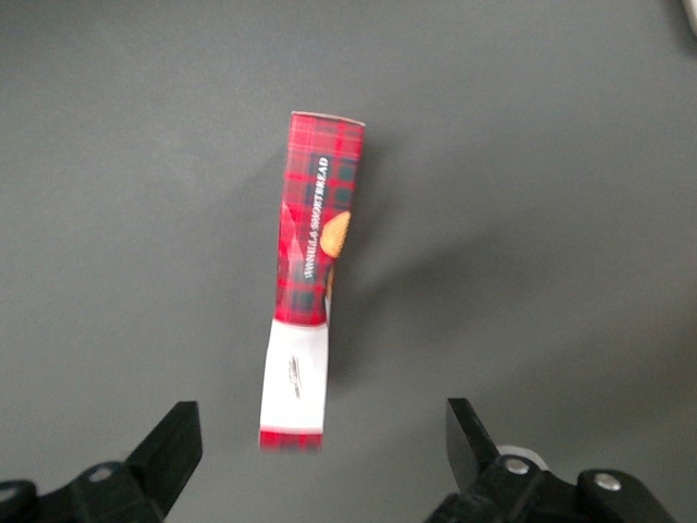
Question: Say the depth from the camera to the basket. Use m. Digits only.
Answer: Basket not visible.

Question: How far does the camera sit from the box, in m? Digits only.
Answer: 0.252

